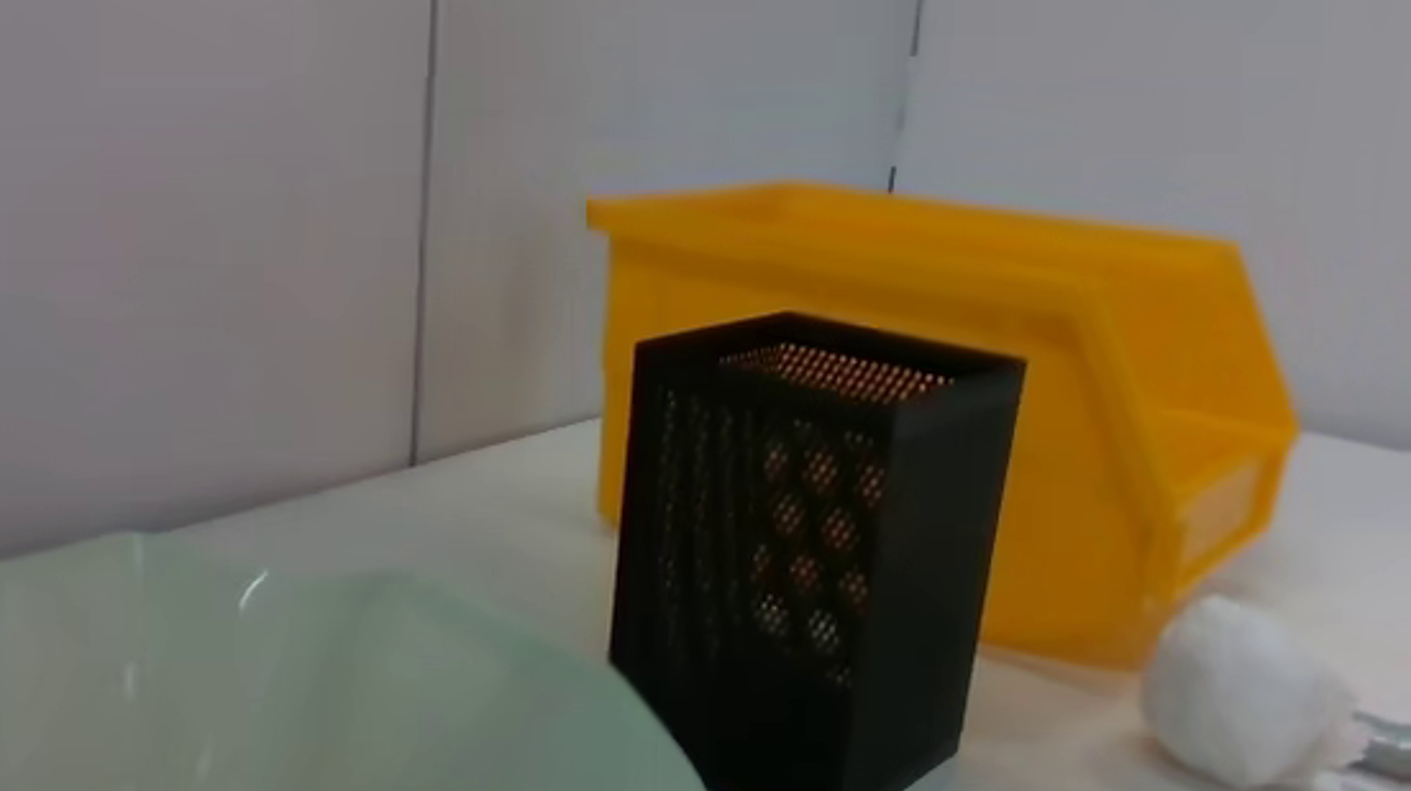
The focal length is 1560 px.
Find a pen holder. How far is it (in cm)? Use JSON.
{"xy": [815, 464], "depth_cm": 35.5}
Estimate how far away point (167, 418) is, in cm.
53.6
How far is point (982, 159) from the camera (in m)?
0.903
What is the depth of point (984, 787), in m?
0.409
